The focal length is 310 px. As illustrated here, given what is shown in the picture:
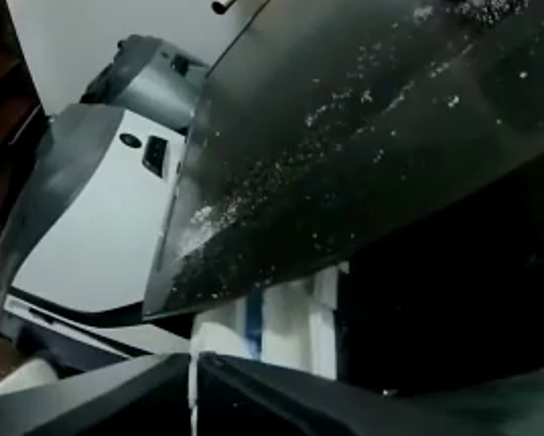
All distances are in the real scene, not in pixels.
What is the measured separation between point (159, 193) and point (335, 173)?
45.9 centimetres

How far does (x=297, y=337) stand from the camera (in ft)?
0.76

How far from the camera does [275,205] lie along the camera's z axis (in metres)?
0.21

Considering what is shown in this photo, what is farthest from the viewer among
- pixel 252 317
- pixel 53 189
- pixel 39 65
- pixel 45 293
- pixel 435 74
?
pixel 39 65

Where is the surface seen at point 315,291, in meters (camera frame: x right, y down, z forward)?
(0.030, 0.049, 0.210)

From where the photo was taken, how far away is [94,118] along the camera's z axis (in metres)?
0.57

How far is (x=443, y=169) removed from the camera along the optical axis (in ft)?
0.42

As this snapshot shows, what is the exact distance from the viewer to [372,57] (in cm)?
20.0

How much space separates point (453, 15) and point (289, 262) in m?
0.17

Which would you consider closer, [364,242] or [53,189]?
[364,242]

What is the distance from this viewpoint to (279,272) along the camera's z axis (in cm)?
17.8

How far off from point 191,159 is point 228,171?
0.14 metres

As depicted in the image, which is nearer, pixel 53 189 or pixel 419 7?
pixel 419 7

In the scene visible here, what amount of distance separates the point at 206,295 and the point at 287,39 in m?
0.30

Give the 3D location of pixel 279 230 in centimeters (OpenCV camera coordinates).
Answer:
(0.5, 0.8, 19.6)

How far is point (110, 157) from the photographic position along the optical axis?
0.52 meters

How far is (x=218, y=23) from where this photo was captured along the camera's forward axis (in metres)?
1.30

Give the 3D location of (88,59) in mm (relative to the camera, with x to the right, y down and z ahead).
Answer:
(-927, -843, 1291)

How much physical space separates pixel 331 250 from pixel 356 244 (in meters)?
0.01

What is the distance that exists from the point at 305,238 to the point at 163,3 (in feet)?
4.92

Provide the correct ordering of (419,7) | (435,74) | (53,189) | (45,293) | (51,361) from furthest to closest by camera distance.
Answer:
1. (45,293)
2. (53,189)
3. (419,7)
4. (435,74)
5. (51,361)

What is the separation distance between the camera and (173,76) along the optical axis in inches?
40.61
